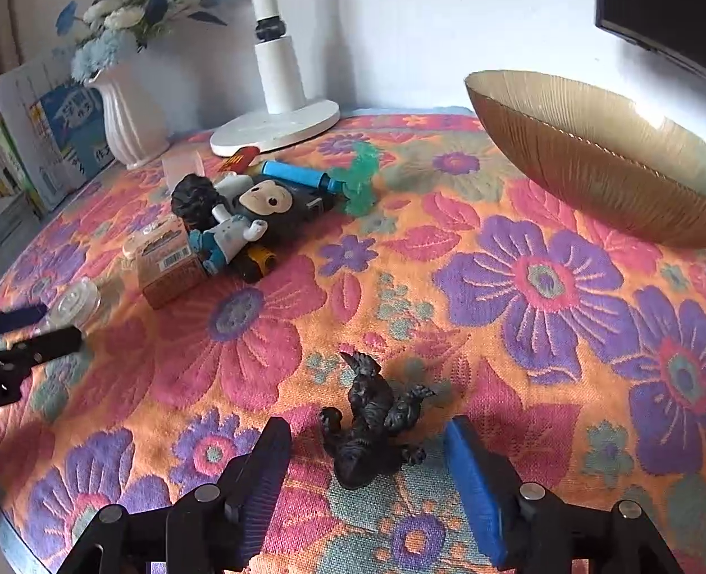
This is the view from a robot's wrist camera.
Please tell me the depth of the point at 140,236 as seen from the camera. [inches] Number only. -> 9.2
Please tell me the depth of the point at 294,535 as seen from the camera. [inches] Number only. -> 3.6
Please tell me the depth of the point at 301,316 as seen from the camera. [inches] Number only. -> 6.5
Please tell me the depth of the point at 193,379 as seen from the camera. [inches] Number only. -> 5.7
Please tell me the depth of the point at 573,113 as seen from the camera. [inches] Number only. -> 11.2
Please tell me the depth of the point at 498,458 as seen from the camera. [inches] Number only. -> 3.1
